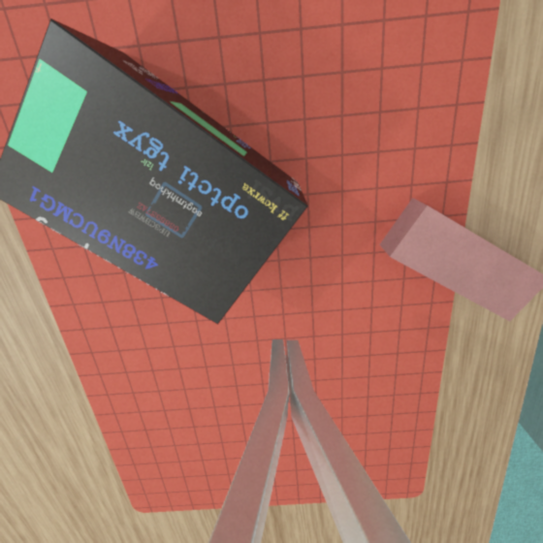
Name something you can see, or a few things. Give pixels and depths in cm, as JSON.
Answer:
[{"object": "box", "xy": [143, 175], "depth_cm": 14.1}, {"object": "block", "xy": [461, 261], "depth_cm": 20.5}]

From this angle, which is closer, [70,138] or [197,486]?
[70,138]

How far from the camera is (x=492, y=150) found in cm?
20.0

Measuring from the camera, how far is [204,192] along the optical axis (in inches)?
5.65

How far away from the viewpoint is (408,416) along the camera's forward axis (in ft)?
0.944

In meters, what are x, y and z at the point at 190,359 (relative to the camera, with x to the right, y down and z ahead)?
(-0.063, 0.069, 0.262)

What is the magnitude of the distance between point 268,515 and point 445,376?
233mm

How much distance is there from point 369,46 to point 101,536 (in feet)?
1.649

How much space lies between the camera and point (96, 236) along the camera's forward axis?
0.497ft

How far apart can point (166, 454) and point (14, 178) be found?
265 millimetres

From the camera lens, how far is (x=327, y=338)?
0.254 m

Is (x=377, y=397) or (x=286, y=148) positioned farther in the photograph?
(x=377, y=397)

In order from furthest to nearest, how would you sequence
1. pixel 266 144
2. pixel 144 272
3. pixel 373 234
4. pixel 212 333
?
1. pixel 212 333
2. pixel 373 234
3. pixel 266 144
4. pixel 144 272

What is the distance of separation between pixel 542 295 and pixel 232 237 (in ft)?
0.762

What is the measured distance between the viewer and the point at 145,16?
0.172 m

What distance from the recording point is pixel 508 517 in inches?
65.77

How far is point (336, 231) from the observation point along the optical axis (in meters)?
0.219

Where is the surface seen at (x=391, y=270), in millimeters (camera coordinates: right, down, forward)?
(83, -1, 231)
